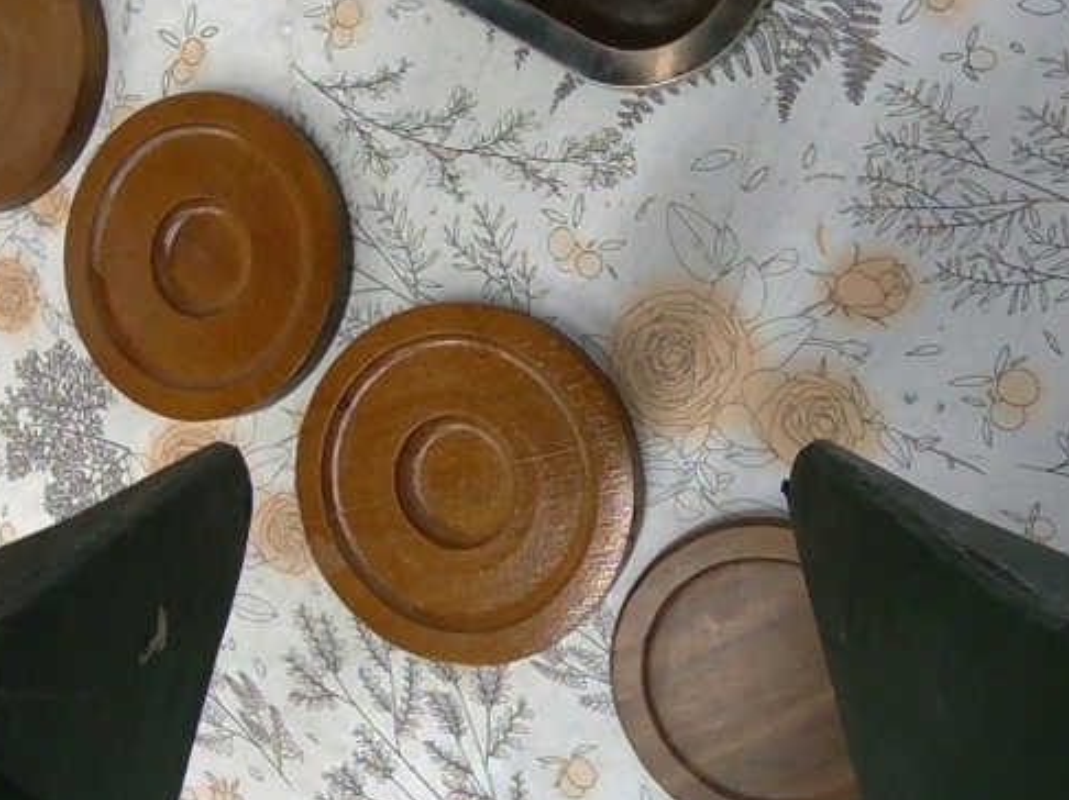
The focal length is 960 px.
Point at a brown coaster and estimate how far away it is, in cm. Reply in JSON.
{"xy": [465, 467], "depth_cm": 29.0}
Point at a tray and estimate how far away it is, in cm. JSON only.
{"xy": [634, 14], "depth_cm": 27.3}
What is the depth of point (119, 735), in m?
0.10
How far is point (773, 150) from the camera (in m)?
0.26
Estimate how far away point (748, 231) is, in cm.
26.6
